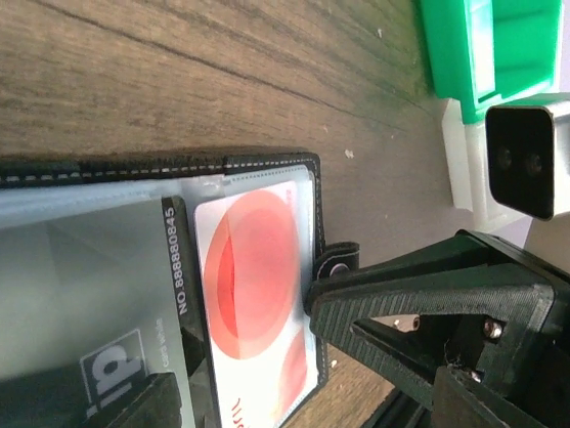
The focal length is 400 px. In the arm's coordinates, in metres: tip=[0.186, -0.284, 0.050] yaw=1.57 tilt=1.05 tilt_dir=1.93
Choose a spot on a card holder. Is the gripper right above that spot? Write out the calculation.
Card holder: pixel (14, 191)
Going straight down, the gripper lands at: (209, 367)
Offset right in the image: about -0.044 m
Offset up in the image: about 0.048 m
Image right, in the arm's axes = (cos(yaw), sin(yaw)) = (cos(1.57), sin(1.57)) = (0.001, 1.000)
Image up, in the arm's axes = (-sin(yaw), cos(yaw)) = (-1.000, 0.001)
Move = offset right * image right + offset up * image up = -0.044 * (0.001, 1.000) + 0.048 * (-1.000, 0.001) = (-0.048, -0.044) m
Target = tip + move = (0.186, -0.284) + (-0.048, -0.044) = (0.138, -0.328) m
Length of the move = sqrt((-0.048)^2 + (-0.044)^2) = 0.065 m
Lined up (within 0.02 m)? 0.065 >= 0.02, so no
